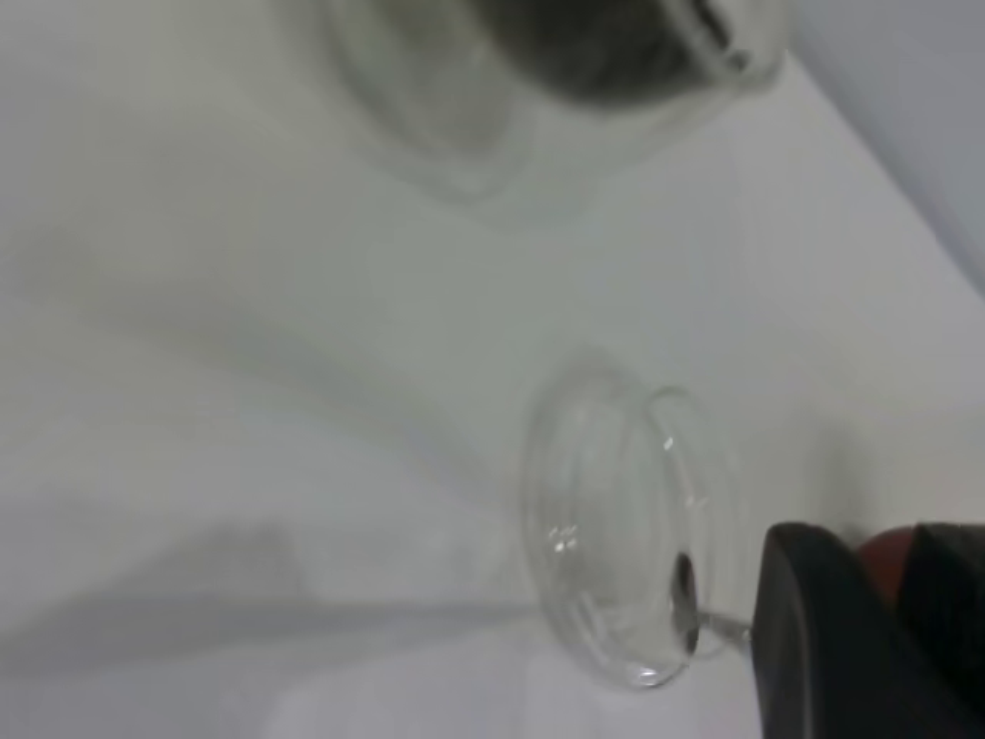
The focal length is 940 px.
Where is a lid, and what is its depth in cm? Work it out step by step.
Pixel: (627, 484)
Opposite edges: (632, 374), (632, 685)
Span in pixels = 685 - 374 = 311 px
Physical span: about 8.9 cm
Depth = focal length * physical span / span in pixels = 940 * 8.9 / 311 = 26.9 cm
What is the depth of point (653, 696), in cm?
26.2
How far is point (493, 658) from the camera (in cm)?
21.3
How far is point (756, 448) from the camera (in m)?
0.351
